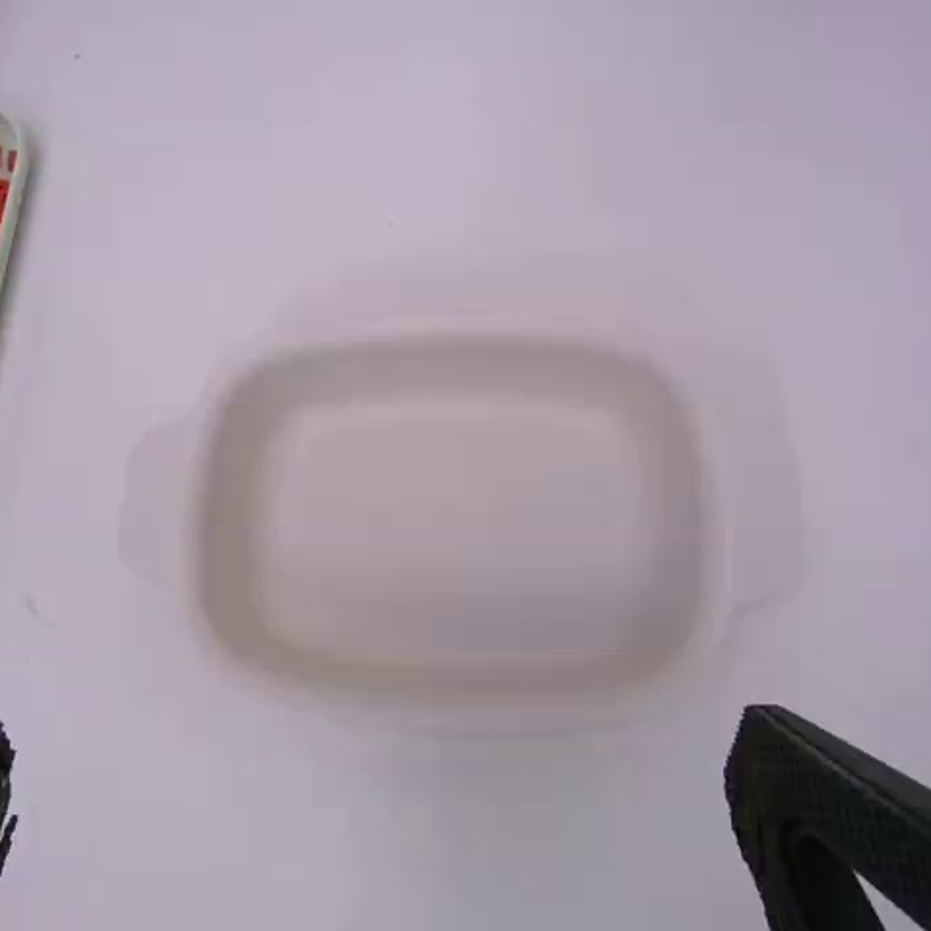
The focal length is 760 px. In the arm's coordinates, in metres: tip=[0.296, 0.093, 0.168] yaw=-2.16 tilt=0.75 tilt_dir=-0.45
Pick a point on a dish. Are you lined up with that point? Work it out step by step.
Dish: pixel (454, 514)
Spot straight below the gripper: (446, 720)
Offset right in the image ≈ 0.005 m
Offset up in the image ≈ 0.079 m
Image right, in the arm's axes = (cos(yaw), sin(yaw)) = (cos(-2.16), sin(-2.16)) = (-0.556, -0.831)
Image up, in the arm's axes = (-sin(yaw), cos(yaw)) = (0.831, -0.556)
Move = offset right × image right + offset up × image up = 0.005 × (-0.556, -0.831) + 0.079 × (0.831, -0.556) = (0.063, -0.048) m
New position = tip + move = (0.296, 0.093) + (0.063, -0.048) = (0.359, 0.045) m
Distance to move = √(0.063² + (-0.048)²) = 0.079 m
Lined up (within 0.02 m)? 0.079 ≥ 0.02, so no
